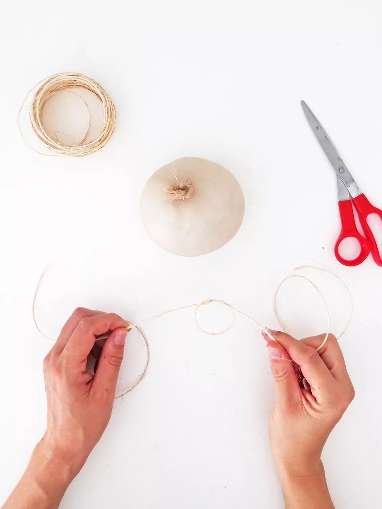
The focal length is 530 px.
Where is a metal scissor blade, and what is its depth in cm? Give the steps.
Pixel: (331, 152)
Opposite edges: (302, 100), (356, 196)
Size in pixels = √((356 - 302)² + (196 - 100)²) = 110 px
Real size ≈ 12.1 cm
Depth = focal length · real size / size in pixels = 530 · 12.1 / 110 = 58.3 cm
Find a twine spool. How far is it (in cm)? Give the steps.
Pixel: (65, 86)
Opposite edges: (33, 88), (109, 138)
Size in pixels = √((109 - 33)² + (138 - 88)²) = 91 px
Real size ≈ 9.9 cm
Depth = focal length · real size / size in pixels = 530 · 9.9 / 91 = 57.7 cm
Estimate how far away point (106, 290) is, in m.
0.578
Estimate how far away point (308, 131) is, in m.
0.588
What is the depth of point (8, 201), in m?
0.583
